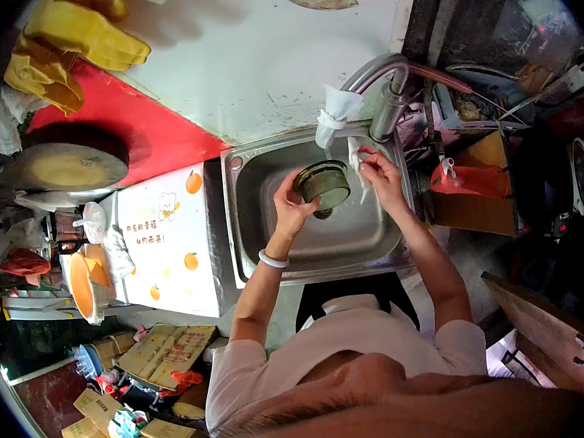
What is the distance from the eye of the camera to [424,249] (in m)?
0.338

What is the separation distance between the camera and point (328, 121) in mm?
233

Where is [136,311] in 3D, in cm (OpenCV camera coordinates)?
(-141.5, 83.6, 154.6)

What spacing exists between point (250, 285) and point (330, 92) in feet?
1.158

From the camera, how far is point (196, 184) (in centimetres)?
64.2

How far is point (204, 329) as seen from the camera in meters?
1.391

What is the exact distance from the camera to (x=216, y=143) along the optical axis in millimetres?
569

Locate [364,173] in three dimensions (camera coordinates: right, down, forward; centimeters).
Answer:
(12.3, -7.7, 36.1)

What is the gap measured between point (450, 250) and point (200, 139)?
4.451 ft

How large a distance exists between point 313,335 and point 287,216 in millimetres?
208

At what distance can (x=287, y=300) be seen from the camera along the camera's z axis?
1.305 meters

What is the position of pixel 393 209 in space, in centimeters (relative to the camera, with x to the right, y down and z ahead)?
(17.1, -1.7, 35.4)

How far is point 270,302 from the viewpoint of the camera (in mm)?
416

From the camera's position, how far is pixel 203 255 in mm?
637

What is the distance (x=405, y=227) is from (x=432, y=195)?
960mm

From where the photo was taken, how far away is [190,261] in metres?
0.647
